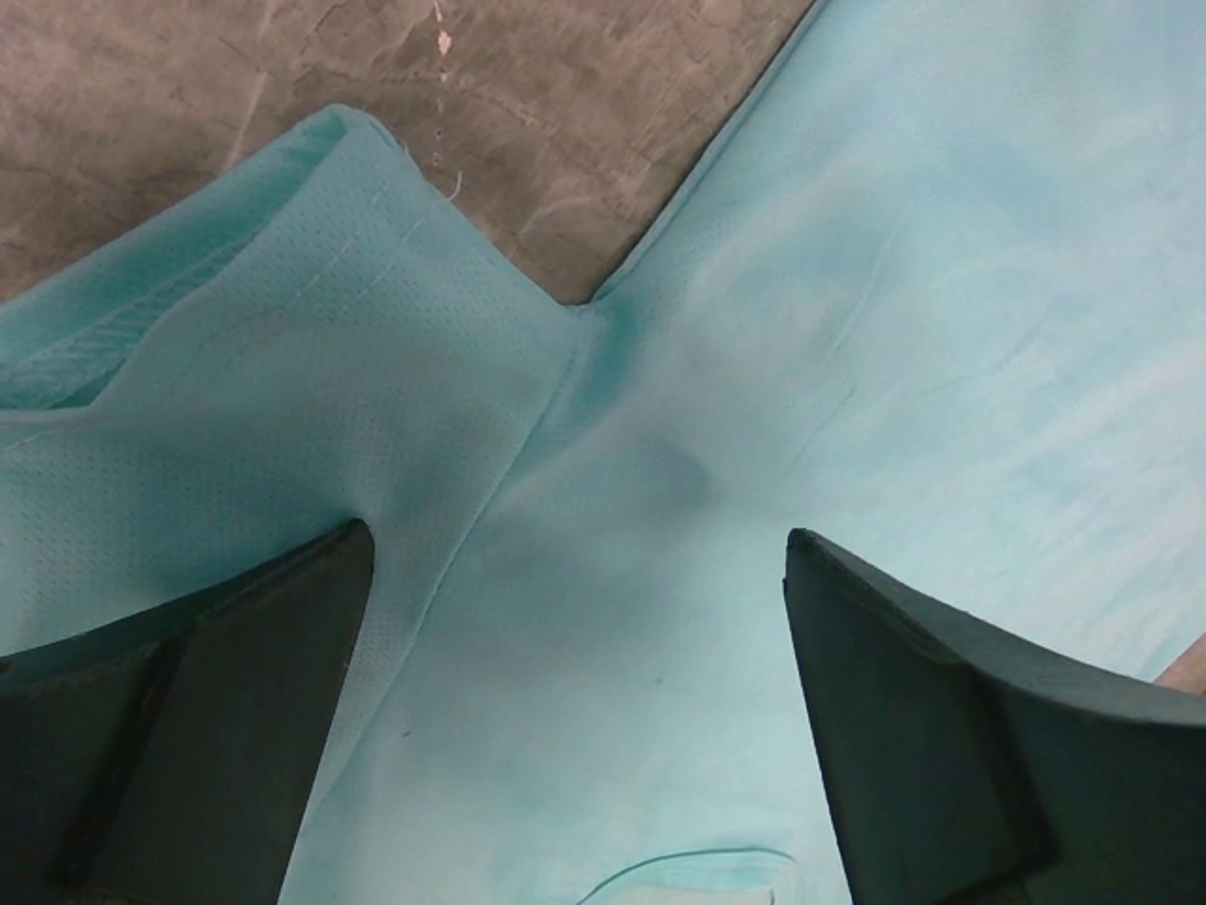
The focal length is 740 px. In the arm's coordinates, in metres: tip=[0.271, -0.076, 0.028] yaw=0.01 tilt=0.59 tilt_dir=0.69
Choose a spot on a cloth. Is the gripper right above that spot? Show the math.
Cloth: at (907, 325)
Where the gripper would land: (532, 495)
Offset right in the image: about 0.107 m
Offset up in the image: about 0.024 m
Image right, in the arm's axes = (cos(yaw), sin(yaw)) = (cos(0.01), sin(0.01)) = (1.000, 0.010)
Image up, in the arm's axes = (-sin(yaw), cos(yaw)) = (-0.010, 1.000)
Move = offset right * image right + offset up * image up = 0.107 * (1.000, 0.010) + 0.024 * (-0.010, 1.000) = (0.107, 0.025) m
Target = tip + move = (0.271, -0.076) + (0.107, 0.025) = (0.378, -0.051) m
Length of the move = sqrt(0.107^2 + 0.025^2) = 0.110 m
Lined up (within 0.02 m)? 0.110 >= 0.02, so no
